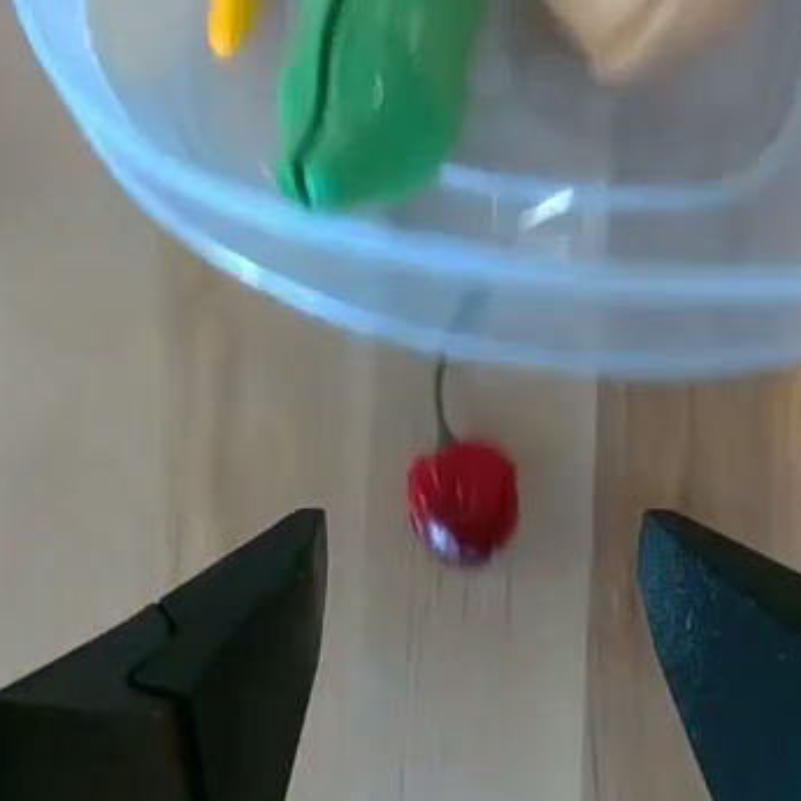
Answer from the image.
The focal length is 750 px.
Q1. How far ahead of your fingertips is the tupperware at column 658, row 270, counting only the way the gripper faces?
A1. About 5.0 centimeters.

Q2. From this vantage point, how far off is the small red cherry at column 460, row 498?
A2. About 13.4 centimeters.

Q3. If the gripper were to line up with the tupperware at column 658, row 270, would it shift left or right?
A3. Right, judging by the image.

Q4. How far do I need to slide sideways to line up with the small red cherry at column 460, row 498?
A4. For the small red cherry at column 460, row 498: 0.5 centimeters to the left.

